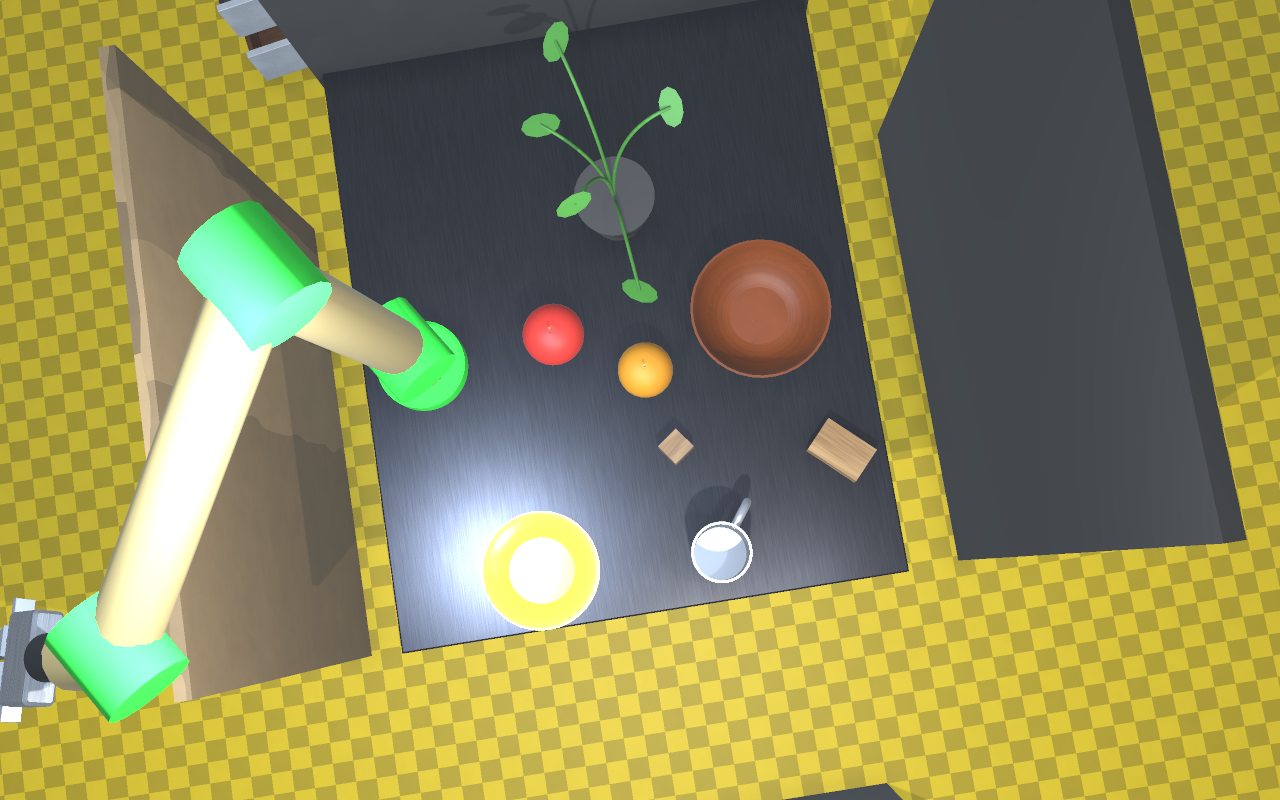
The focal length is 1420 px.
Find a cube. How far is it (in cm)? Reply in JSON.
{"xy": [676, 447], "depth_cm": 169.0}
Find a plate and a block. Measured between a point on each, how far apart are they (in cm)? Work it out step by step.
Plate: at (540, 570), depth: about 170.3 cm
Block: at (841, 450), depth: about 168.9 cm
Offset in the image plane: about 38.8 cm
Depth offset = 170.3 - 168.9 = 1.4 cm
Total distance = sqrt(offset in the image plane^2 + depth offset^2) = sqrt(38.8^2 + 1.4^2) = 38.8 cm
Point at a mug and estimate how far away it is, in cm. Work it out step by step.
Position in the image: (723, 549)
Edge pixels: (693, 542), (749, 539)
Apparent span = sqrt((749 - 693)^2 + (542 - 539)^2) = 56 px
True span: about 6.7 cm
Distance from the camera = focal length * true span / apparent span = 1420 * 6.7 / 56 = 169.9 cm
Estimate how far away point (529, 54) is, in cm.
178.8
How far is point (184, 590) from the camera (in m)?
1.59
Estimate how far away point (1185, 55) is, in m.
2.52
